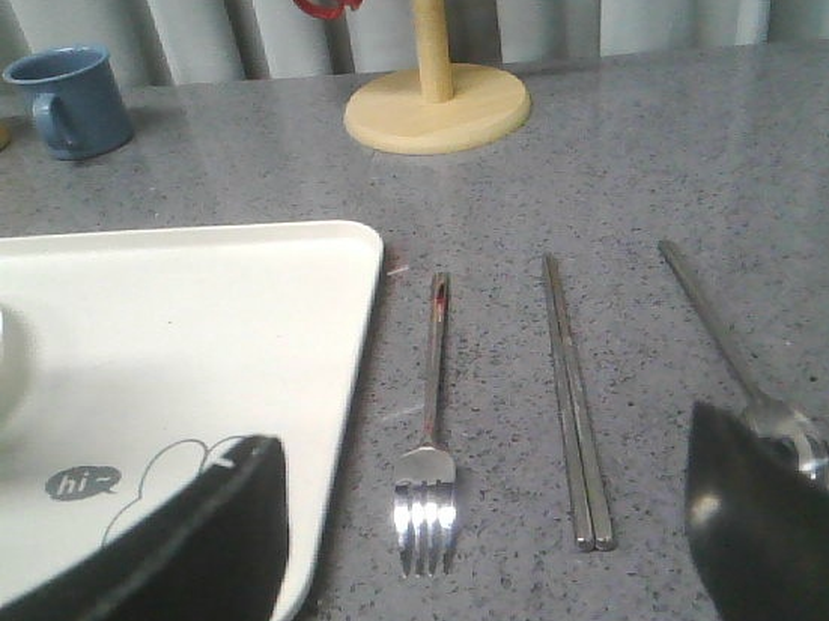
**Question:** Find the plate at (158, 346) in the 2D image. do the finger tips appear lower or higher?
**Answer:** lower

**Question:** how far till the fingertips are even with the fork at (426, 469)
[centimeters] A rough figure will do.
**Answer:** approximately 16 centimeters

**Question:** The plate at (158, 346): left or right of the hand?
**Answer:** left

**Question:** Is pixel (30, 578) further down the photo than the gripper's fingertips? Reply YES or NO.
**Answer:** YES

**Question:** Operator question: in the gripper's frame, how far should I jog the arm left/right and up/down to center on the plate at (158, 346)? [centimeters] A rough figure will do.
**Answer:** left by 17 centimeters / down by 10 centimeters

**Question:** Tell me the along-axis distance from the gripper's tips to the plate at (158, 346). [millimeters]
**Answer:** approximately 250 millimeters

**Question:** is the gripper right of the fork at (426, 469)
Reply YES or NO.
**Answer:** YES

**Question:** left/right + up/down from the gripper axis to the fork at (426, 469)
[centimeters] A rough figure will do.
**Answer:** left by 2 centimeters / down by 11 centimeters

